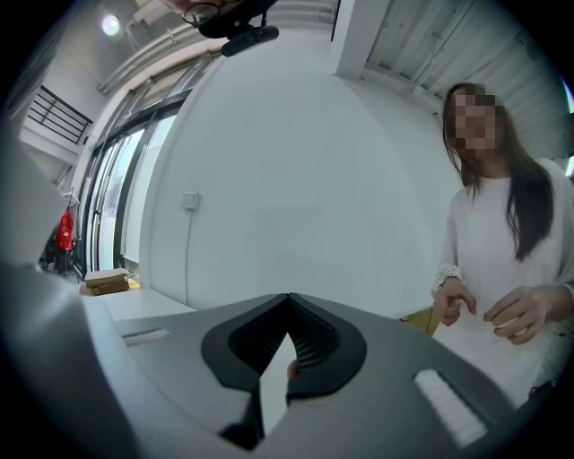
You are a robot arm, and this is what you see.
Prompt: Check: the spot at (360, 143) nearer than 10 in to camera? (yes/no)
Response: no

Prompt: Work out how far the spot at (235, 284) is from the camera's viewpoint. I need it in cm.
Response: That's 54.4 cm.

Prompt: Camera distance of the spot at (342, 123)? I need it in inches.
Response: It's roughly 25.1 in from the lens.

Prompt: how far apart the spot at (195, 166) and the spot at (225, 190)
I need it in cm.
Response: approx 26.0 cm

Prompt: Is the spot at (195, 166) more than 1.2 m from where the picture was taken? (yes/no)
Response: no

